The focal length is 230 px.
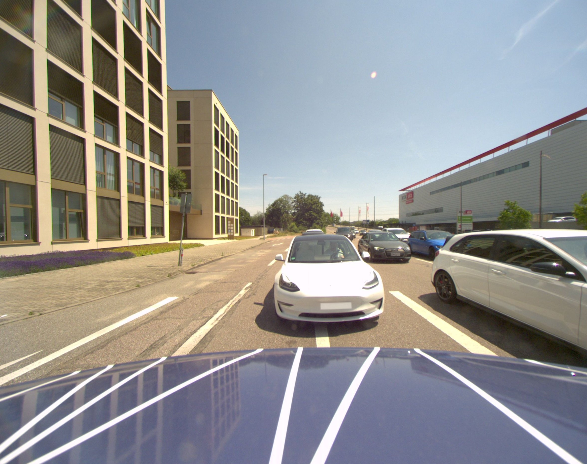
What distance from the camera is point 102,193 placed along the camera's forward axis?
16.4m

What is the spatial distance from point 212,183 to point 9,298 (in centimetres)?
3102

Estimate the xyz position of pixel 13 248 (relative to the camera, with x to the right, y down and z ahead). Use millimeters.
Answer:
(-13418, 825, 11361)

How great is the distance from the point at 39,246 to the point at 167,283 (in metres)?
9.83

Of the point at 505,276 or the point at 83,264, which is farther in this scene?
the point at 83,264

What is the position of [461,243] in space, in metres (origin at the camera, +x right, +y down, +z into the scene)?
(3.20, 0.22, 4.23)

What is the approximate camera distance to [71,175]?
1428cm

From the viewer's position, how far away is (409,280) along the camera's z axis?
7.01 meters

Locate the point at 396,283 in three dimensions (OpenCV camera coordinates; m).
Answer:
(3.08, 1.55, 6.65)

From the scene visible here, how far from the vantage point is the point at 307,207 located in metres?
75.6

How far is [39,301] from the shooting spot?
6.06 metres

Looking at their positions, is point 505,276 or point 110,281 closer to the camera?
point 505,276

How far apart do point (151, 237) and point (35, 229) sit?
9160mm

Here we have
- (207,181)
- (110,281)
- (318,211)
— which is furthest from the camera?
(318,211)

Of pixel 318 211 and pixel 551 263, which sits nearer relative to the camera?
pixel 551 263

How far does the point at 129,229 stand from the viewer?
762 inches

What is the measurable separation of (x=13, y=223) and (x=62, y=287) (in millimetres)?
8261

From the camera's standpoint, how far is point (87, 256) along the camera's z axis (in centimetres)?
1257

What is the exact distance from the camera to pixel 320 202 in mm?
79354

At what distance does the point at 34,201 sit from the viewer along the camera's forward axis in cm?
1239

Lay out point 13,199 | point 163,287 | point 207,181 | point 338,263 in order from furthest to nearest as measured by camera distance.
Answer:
point 207,181 > point 13,199 > point 163,287 > point 338,263

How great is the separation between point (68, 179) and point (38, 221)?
313 centimetres

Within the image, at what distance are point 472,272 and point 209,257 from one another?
1423cm
